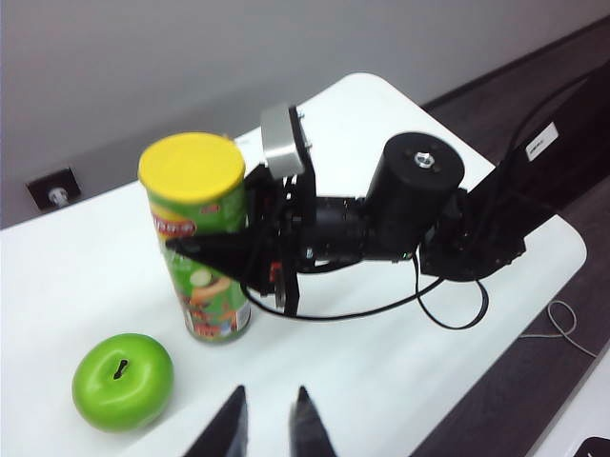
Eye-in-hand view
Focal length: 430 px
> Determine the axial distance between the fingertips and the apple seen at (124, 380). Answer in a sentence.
The apple seen at (124, 380) lies ahead of the gripper tips, along the gripper axis, by 188 mm.
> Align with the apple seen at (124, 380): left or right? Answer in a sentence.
To bring the tool in line with the apple seen at (124, 380), nudge it left.
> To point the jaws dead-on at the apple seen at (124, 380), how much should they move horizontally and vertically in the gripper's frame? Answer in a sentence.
The alignment correction needed for the apple seen at (124, 380) in gripper coordinates is 148 mm left and 204 mm down.
